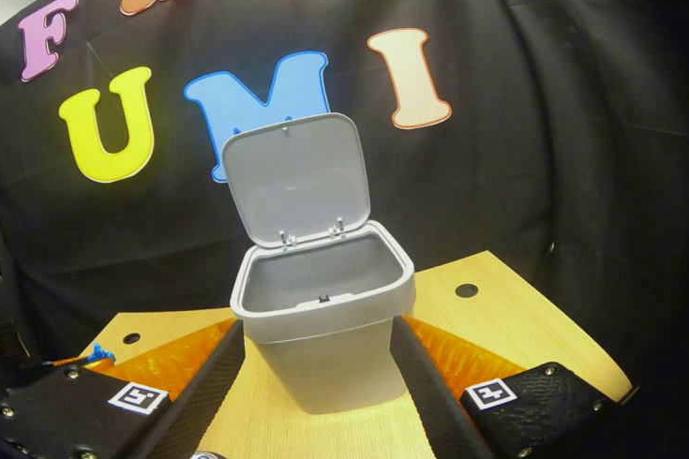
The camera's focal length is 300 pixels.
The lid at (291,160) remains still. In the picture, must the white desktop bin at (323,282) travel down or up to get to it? Up
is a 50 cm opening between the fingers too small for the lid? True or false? False
